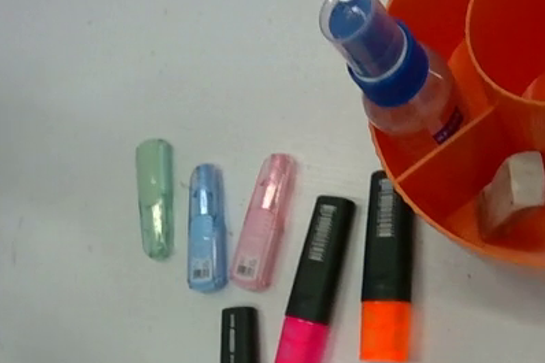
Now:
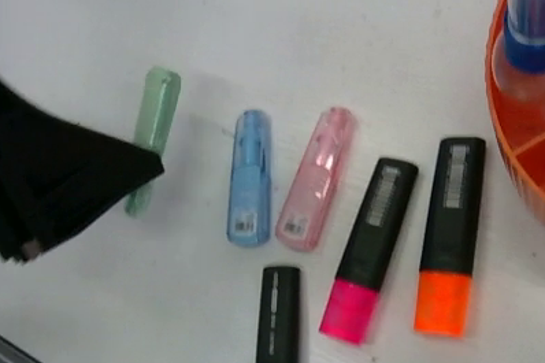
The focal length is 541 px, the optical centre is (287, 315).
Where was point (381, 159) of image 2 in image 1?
[319, 197]
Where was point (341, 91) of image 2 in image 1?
[282, 138]
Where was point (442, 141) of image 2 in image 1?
[373, 176]
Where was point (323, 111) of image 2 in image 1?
[266, 158]
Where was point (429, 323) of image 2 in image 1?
[373, 352]
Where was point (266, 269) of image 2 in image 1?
[224, 311]
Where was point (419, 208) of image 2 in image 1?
[358, 241]
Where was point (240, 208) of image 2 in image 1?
[197, 256]
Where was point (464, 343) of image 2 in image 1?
out of view
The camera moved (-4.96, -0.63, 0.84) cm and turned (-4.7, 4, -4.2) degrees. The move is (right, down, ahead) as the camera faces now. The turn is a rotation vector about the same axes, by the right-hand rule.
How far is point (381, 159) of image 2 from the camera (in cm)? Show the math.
In image 1: (319, 197)
Lens distortion: small
With the camera's turn undone = (319, 197) rotated by (4.7, -4, 4.2) degrees = (292, 151)
Parallax in x = 292 − 381 = -89 px
Pixels from centre = 292 − 287 = 5 px
Depth = (focal length × move right − pixels from centre × move ahead) / parallax = (541 × (-4.96) − 5 × 0.84) / (-89) = (-2683.36 − 4.2) / (-89) = -2687.56 / (-89) = 30.2 cm
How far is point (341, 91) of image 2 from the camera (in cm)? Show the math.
In image 1: (282, 138)
Lens distortion: small
With the camera's turn undone = (282, 138) rotated by (4.7, -4, 4.2) degrees = (259, 86)
Parallax in x = 259 − 341 = -82 px
Pixels from centre = 259 − 287 = -28 px
Depth = (focal length × move right − pixels from centre × move ahead) / parallax = (541 × (-4.96) − (-28) × 0.84) / (-82) = (-2683.36 − (-23.52)) / (-82) = -2659.84 / (-82) = 32.4 cm
